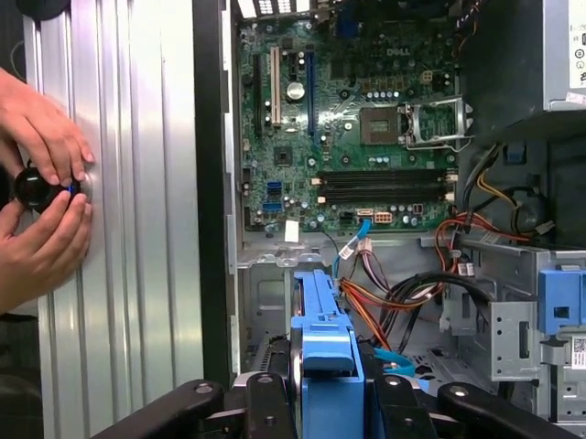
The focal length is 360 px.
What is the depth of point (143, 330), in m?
0.450
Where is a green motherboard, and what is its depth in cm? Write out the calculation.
Position in the image: (322, 91)
Endpoints: (347, 37), (348, 228)
Size in pixels = √((348 − 347)² + (228 − 37)²) = 191 px
Physical size ≈ 21.8 cm
Depth = focal length × physical size / size in pixels = 360 × 21.8 / 191 = 41.1 cm
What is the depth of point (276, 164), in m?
0.416
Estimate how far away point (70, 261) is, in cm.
42.5
